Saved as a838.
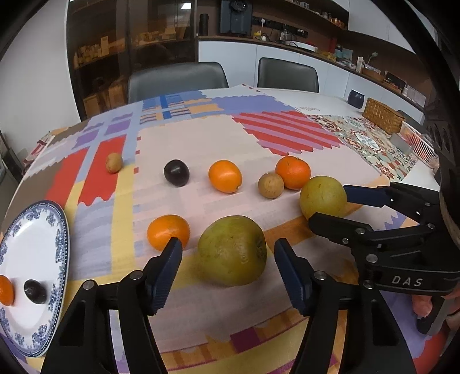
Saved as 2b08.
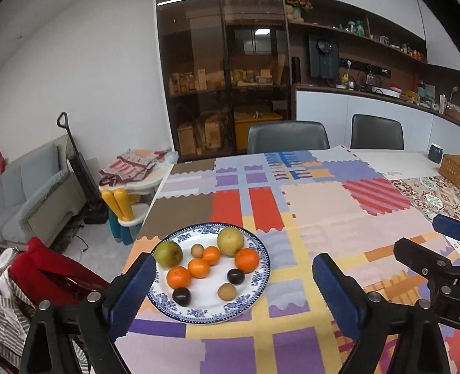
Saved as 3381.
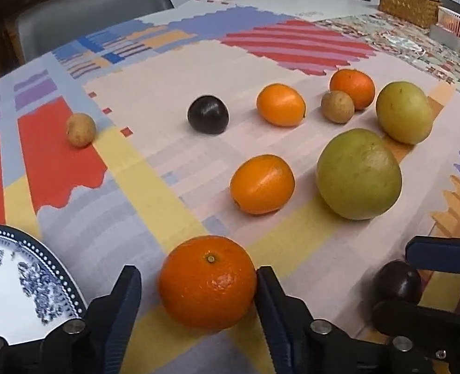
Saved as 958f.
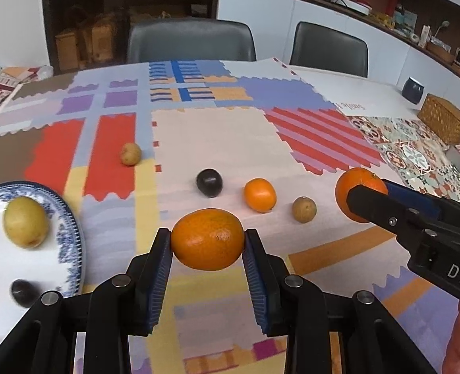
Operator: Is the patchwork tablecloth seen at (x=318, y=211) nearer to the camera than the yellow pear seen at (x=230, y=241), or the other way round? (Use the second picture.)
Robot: yellow pear
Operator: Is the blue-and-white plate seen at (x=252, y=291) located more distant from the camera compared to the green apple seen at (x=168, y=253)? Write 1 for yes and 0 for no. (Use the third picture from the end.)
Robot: 0
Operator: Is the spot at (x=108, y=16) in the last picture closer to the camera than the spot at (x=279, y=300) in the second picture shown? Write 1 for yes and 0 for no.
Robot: 0
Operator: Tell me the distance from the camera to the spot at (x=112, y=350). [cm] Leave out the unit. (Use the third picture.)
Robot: 6.8
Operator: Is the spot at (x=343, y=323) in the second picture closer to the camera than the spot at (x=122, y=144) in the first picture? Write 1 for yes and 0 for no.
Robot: 1
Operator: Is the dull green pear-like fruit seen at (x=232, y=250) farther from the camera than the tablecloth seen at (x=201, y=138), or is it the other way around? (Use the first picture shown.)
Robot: tablecloth
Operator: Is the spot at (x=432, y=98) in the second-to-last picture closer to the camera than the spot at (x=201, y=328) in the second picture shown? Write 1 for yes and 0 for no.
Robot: 0
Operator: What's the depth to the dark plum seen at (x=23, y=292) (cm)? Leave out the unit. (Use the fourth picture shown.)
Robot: 12.9
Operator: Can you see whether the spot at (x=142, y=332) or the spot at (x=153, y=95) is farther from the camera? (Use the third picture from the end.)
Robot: spot at (x=153, y=95)
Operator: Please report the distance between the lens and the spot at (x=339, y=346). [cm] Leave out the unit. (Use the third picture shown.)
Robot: 6.8
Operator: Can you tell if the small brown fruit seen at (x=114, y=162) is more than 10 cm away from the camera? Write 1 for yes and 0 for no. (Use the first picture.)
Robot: 1
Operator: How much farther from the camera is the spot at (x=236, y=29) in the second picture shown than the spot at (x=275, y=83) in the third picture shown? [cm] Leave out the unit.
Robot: 86.2
